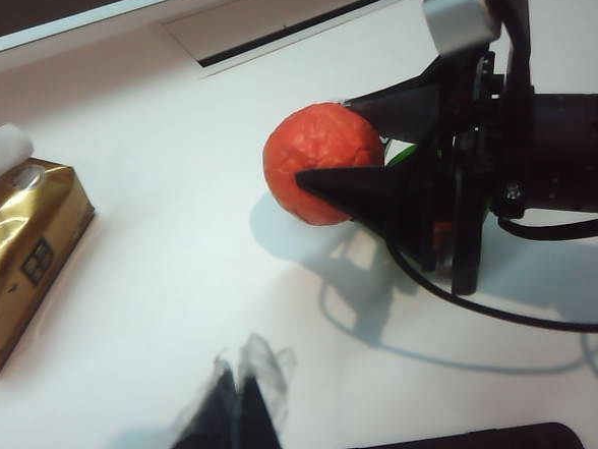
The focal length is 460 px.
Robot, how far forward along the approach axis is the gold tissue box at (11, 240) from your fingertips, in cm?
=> 17.5 cm along the approach axis.
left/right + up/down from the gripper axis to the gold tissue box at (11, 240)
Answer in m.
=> Move 0.160 m left and 0.079 m down.
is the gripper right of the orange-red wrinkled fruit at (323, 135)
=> No.
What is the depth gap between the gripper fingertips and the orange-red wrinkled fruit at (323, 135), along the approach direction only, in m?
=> Roughly 0.179 m.
